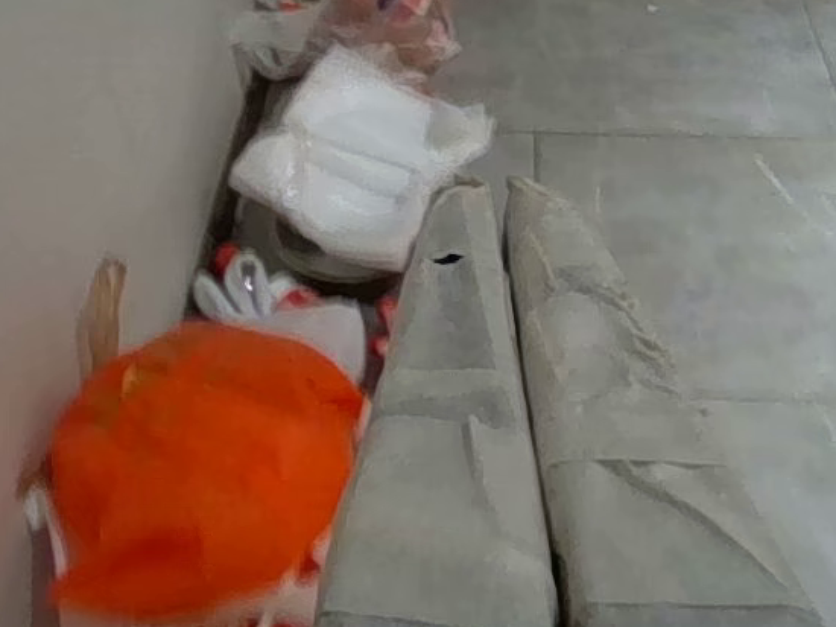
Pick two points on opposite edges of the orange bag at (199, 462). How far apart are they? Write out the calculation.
Physical size ≈ 20.2 cm
Edge pixels: (168, 622), (227, 326)
Size in the image = √((227 - 168)² + (622 - 326)²) = 302 px
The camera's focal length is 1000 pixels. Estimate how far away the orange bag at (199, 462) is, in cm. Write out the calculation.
Depth = focal length × physical size / size in the image = 1000 × 20.2 / 302 = 66.9 cm
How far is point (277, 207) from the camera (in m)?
1.038
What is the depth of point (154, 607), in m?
0.584
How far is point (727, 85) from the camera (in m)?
1.345
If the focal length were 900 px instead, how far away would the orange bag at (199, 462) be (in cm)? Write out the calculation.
Depth = focal length × physical size / size in the image = 900 × 20.2 / 302 = 60.2 cm
